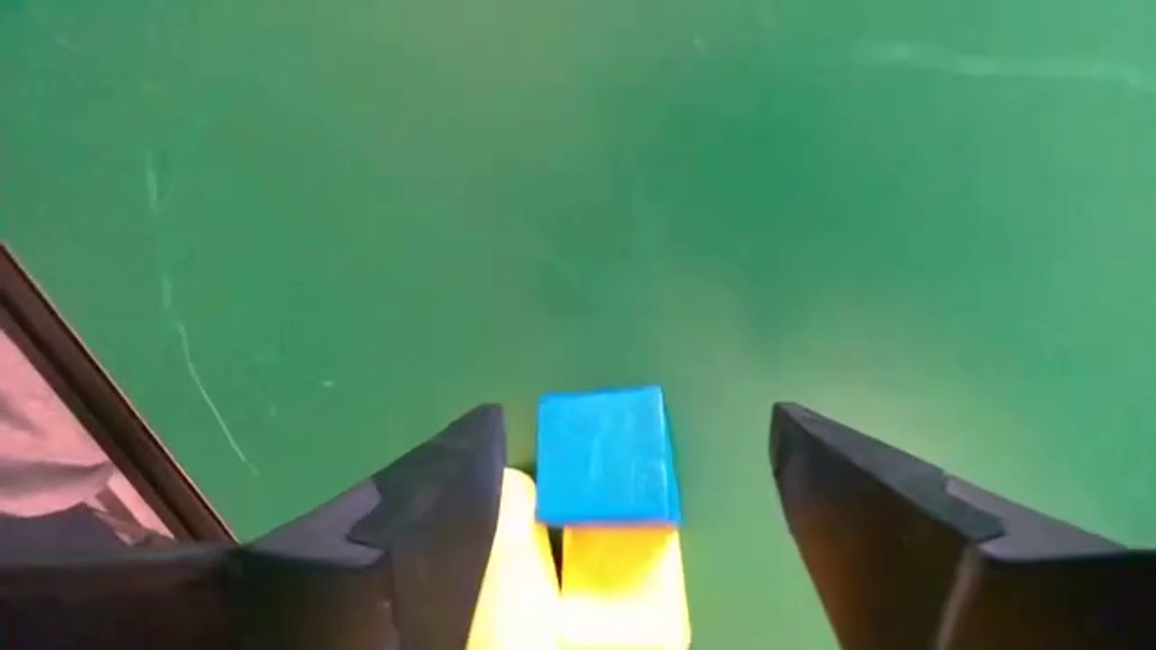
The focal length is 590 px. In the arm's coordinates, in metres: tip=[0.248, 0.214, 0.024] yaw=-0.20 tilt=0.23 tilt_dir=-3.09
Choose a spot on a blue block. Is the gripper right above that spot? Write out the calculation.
Blue block: at (607, 484)
Spot straight below the gripper: (666, 350)
Gap right in the image ≈ -0.009 m
Gap up in the image ≈ -0.023 m
Image right, in the arm's axes = (cos(yaw), sin(yaw)) = (cos(-0.20), sin(-0.20)) = (0.980, -0.199)
Image up, in the arm's axes = (-sin(yaw), cos(yaw)) = (0.199, 0.980)
Move = gap right · image right + gap up · image up = -0.009 · (0.980, -0.199) + (-0.023) · (0.199, 0.980) = (-0.013, -0.021) m
Target = tip + move = (0.248, 0.214) + (-0.013, -0.021) = (0.235, 0.193) m
Length of the move = √((-0.013)² + (-0.021)²) = 0.025 m
Lined up (within 0.02 m)? 0.025 ≥ 0.02, so no
